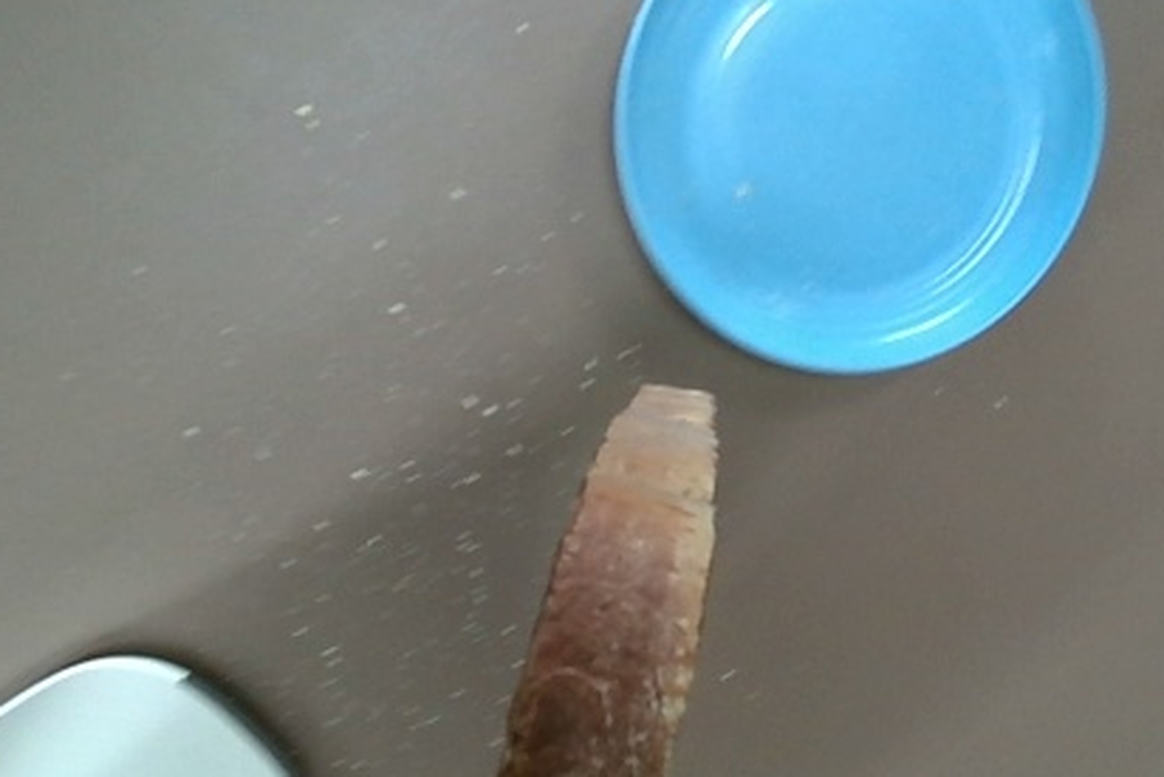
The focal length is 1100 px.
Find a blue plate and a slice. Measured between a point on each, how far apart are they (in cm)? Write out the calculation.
Blue plate: at (863, 77), depth ≈ 44.1 cm
Slice: at (614, 651), depth ≈ 12.2 cm
Difference across the image ≈ 17.9 cm
Depth difference = 44.1 − 12.2 = 31.9 cm
Straight-line distance = √(difference across the image² + depth difference²) = √(17.9² + 31.9²) = 36.6 cm
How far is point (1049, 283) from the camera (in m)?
0.484
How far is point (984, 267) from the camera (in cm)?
45.9
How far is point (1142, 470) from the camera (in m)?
0.512
